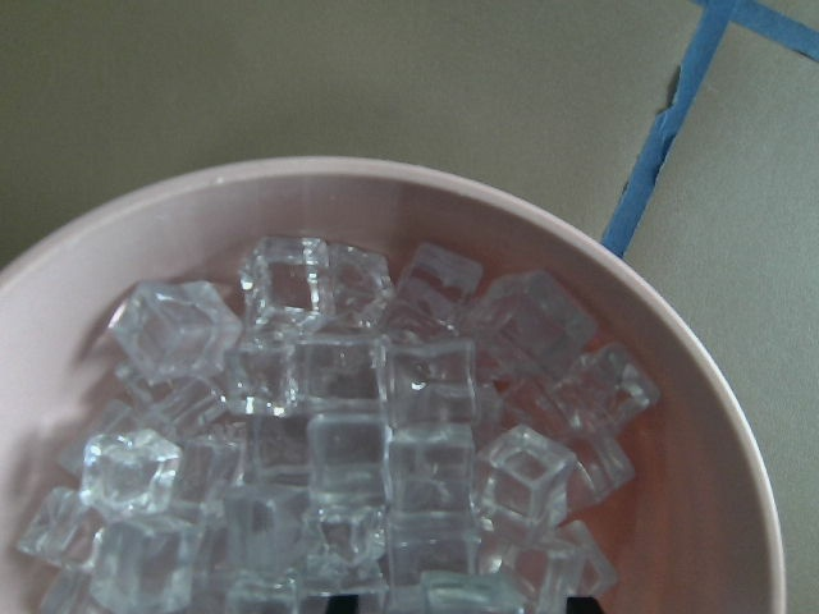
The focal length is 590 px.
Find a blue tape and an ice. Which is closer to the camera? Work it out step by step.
Blue tape: at (618, 242), depth ≈ 22.4 cm
Ice: at (174, 329), depth ≈ 15.8 cm
Compare the depths: 15.8 < 22.4
Closer: ice
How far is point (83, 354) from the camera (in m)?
0.164
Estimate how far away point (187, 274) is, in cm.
16.5
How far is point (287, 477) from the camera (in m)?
0.165
